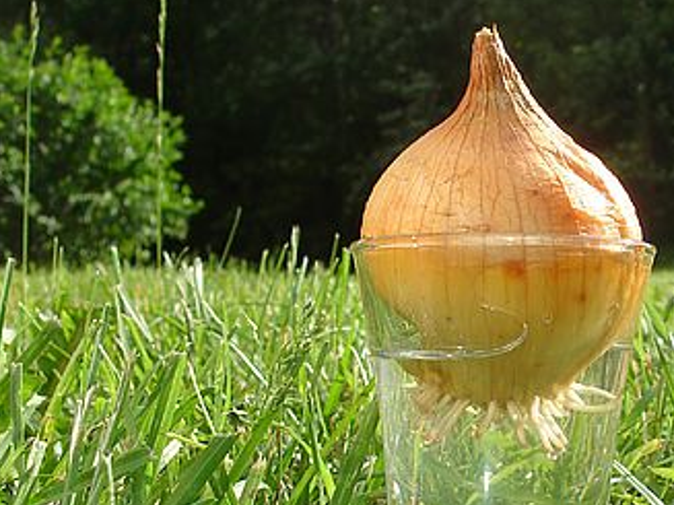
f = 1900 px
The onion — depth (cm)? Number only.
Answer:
43.0
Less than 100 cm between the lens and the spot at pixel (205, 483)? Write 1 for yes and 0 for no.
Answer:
1
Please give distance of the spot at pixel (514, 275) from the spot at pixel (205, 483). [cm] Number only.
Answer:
11.0
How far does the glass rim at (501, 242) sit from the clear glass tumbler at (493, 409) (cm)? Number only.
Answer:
4.4
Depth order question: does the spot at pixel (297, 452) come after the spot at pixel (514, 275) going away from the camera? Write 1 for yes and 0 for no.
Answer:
1
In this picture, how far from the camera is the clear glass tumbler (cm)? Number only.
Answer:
45.4
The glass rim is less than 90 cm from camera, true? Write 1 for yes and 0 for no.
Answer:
1
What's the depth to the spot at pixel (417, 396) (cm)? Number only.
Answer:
46.1
